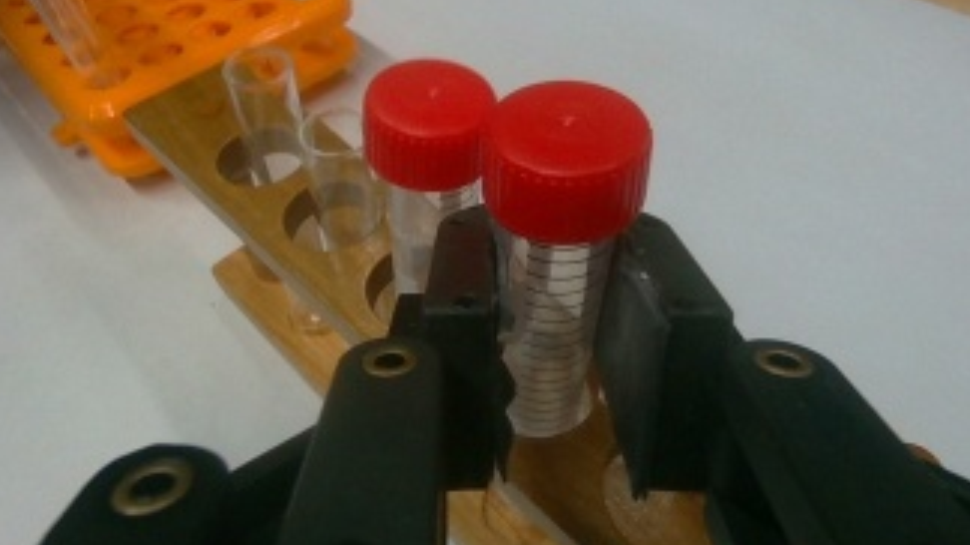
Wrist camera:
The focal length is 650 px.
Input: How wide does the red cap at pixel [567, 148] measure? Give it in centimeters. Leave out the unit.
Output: 1.7
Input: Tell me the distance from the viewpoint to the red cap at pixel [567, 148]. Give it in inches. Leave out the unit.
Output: 2.6
